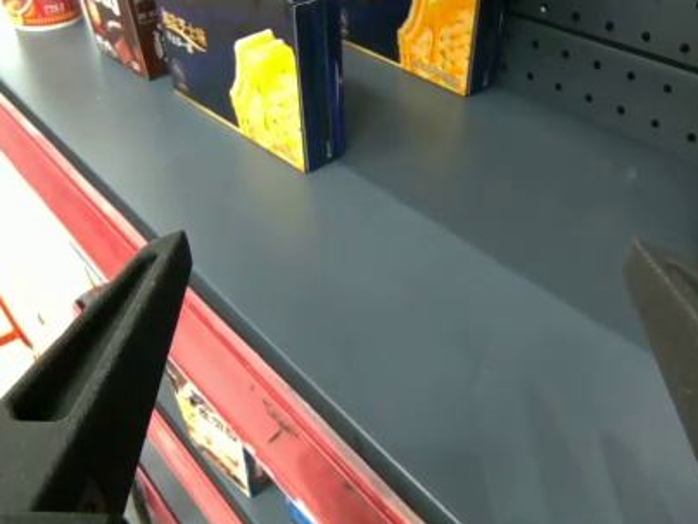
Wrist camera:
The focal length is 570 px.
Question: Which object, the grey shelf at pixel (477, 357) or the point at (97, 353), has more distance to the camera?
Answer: the grey shelf at pixel (477, 357)

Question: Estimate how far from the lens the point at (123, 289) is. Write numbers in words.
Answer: ten centimetres

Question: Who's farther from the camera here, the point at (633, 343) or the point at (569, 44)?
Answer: the point at (569, 44)

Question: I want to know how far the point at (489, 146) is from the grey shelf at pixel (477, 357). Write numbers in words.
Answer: eighteen centimetres

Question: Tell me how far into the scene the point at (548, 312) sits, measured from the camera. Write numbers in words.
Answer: twenty-seven centimetres

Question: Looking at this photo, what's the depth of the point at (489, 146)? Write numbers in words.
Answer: thirty-eight centimetres

